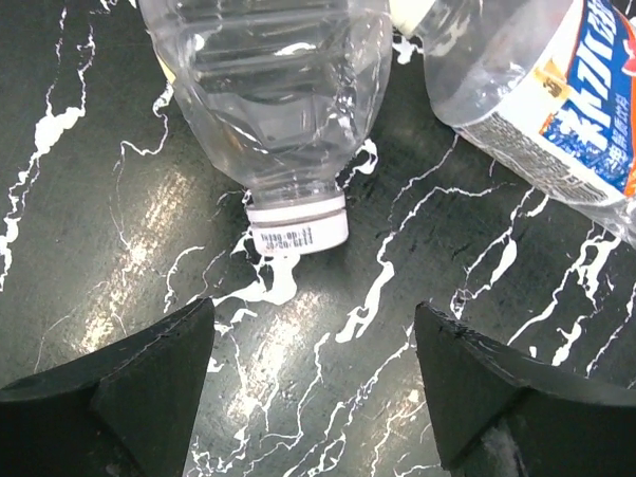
Q: To reach the bottle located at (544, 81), what x, y, z offset in centimeters should be added to the fingertip position? Axes are the camera's: x right, y up, z forward.
A: 8.6, 8.4, 0.2
